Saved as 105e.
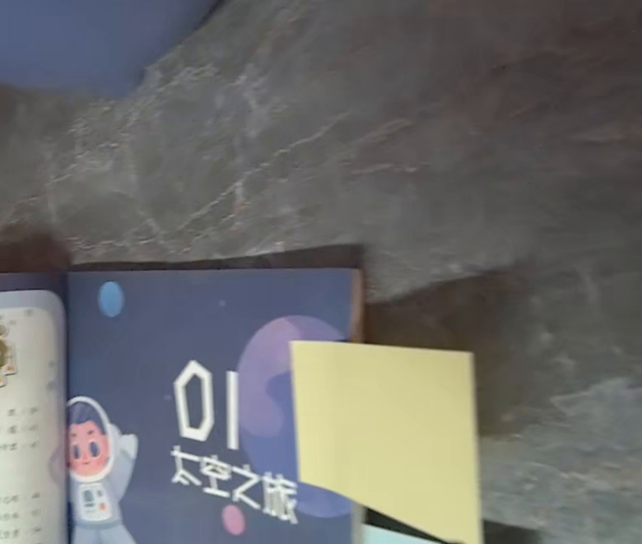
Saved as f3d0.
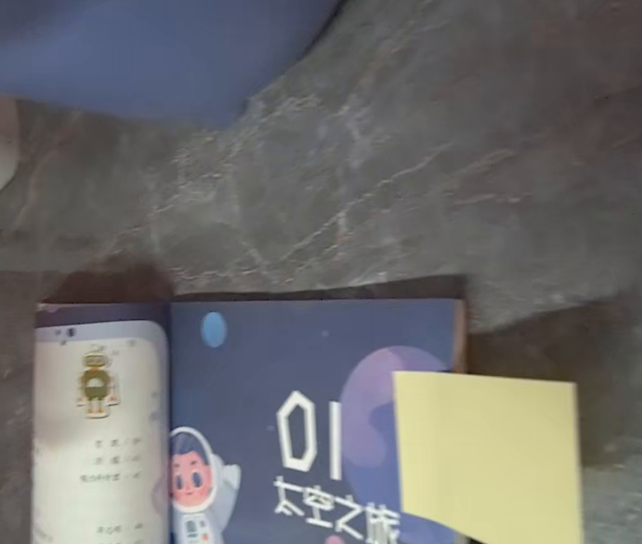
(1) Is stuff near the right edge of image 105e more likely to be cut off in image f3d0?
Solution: yes
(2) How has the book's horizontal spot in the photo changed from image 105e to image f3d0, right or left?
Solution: right
